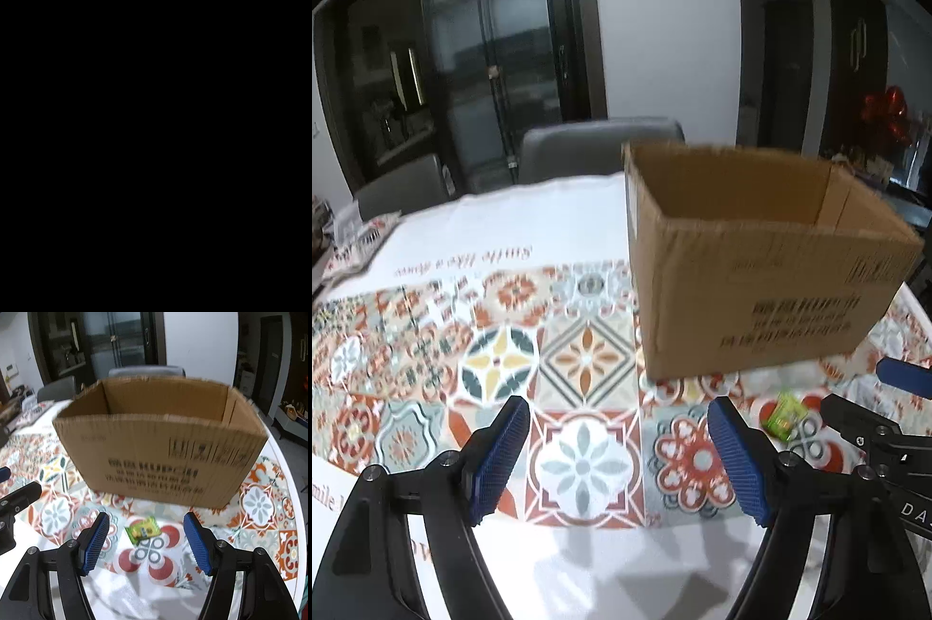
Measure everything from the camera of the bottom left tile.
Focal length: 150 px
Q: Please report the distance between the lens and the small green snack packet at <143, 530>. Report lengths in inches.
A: Around 7.5 inches
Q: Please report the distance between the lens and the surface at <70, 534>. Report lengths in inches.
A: Around 7.6 inches
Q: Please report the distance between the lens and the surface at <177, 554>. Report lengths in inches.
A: Around 6.9 inches
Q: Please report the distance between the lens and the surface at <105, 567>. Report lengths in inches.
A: Around 6.4 inches
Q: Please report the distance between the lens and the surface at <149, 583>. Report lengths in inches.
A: Around 5.8 inches
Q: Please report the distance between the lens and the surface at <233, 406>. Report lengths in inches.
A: Around 7.4 inches
